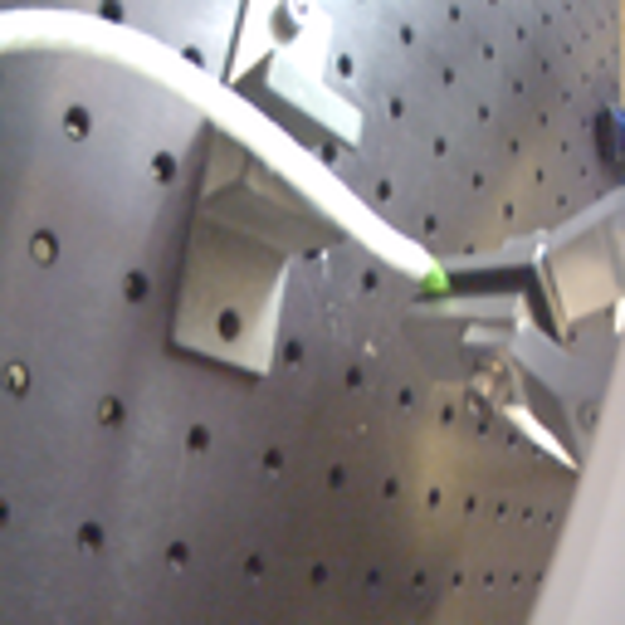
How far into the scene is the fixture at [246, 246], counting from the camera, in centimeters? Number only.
14.3
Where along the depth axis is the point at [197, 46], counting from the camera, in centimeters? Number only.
13.7
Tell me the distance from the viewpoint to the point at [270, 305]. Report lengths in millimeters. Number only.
148
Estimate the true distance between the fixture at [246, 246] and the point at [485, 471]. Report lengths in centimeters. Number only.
13.9
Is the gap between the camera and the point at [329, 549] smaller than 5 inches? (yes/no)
no
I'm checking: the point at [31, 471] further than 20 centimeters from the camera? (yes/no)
no
